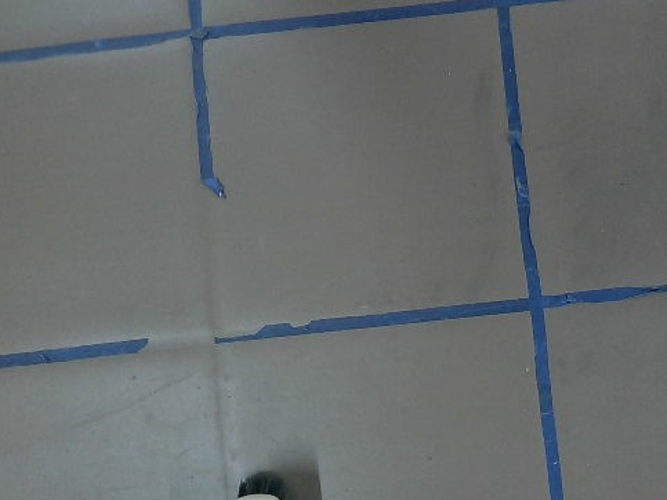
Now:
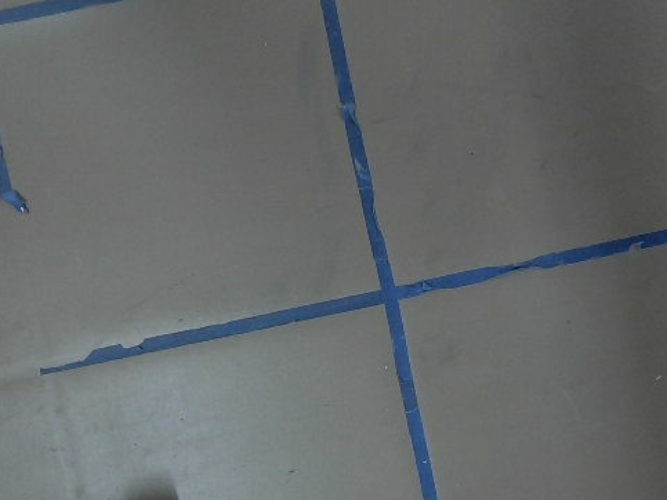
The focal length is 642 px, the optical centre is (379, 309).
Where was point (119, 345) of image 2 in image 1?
[288, 324]
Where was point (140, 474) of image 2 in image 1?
[291, 444]
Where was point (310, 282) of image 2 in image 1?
[465, 284]
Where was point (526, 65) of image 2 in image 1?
out of view
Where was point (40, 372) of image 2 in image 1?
[215, 340]
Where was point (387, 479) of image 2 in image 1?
[518, 476]
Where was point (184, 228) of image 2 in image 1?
[358, 226]
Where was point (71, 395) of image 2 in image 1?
[238, 365]
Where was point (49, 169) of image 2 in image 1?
[247, 163]
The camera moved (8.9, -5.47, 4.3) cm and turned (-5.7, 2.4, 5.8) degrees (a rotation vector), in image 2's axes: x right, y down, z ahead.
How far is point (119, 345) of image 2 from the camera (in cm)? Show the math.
Same point in image 1: (288, 324)
Lens distortion: small
Corrected for the turn = (288, 324) rotated by (5.7, -2.4, -5.8) degrees = (259, 271)
Parallax in x = 259 - 119 = 140 px
Pixels from centre = 259 - 379 = -120 px
Depth = (focal length * move right - pixels from centre * move ahead) / parallax = (642 * 8.9 - (-120) * 4.3) / 140 = (5713.8 - (-516)) / 140 = 6229.8 / 140 = 44.5 cm
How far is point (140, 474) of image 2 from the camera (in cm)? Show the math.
Same point in image 1: (291, 444)
Lens distortion: small
Corrected for the turn = (291, 444) rotated by (5.7, -2.4, -5.8) degrees = (276, 389)
Parallax in x = 276 - 140 = 136 px
Pixels from centre = 276 - 379 = -103 px
Depth = (focal length * move right - pixels from centre * move ahead) / parallax = (642 * 8.9 - (-103) * 4.3) / 136 = (5713.8 - (-442.9)) / 136 = 6156.7 / 136 = 45.3 cm
